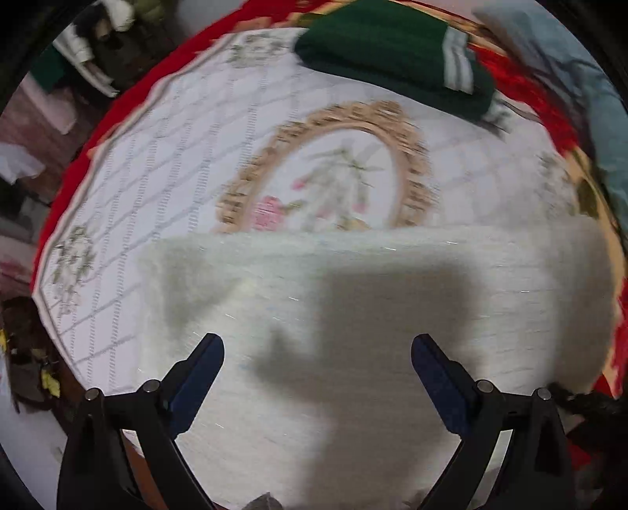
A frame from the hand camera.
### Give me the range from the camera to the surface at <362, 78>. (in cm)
around 27.5 cm

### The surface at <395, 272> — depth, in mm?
around 215 mm

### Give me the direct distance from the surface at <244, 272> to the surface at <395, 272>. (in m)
around 0.139 m

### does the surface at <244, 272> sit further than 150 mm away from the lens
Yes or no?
yes

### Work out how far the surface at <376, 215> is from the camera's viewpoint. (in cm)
around 23.0 cm

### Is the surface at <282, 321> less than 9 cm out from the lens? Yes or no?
no

